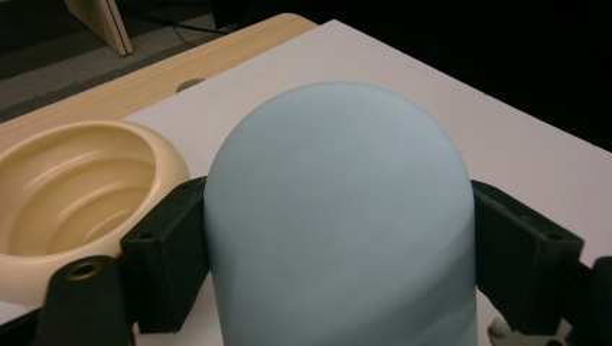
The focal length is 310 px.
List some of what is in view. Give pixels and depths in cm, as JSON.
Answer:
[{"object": "cream bowl", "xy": [80, 195], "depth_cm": 20.3}]

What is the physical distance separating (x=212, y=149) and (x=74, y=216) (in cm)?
13.2

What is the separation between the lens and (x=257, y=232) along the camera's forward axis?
0.076 metres

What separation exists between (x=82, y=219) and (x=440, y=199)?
0.744 ft

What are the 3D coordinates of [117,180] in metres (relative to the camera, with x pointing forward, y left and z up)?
(0.212, 0.129, -0.005)

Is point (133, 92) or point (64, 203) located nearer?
point (64, 203)

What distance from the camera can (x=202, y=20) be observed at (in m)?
1.799

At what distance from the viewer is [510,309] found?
74 millimetres

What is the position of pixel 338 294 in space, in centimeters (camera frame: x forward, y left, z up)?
(7.3, -0.7, -2.8)

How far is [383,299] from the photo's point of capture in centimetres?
7.3

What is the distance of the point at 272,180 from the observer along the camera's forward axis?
3.03 inches

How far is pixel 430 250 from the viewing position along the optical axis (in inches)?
2.91

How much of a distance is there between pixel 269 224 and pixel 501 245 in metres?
0.057

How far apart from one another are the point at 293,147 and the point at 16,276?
5.22 inches

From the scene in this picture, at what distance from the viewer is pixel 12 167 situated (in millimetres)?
163

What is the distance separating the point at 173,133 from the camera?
1.040ft

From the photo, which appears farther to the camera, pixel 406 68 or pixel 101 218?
pixel 406 68

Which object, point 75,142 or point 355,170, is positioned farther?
point 75,142
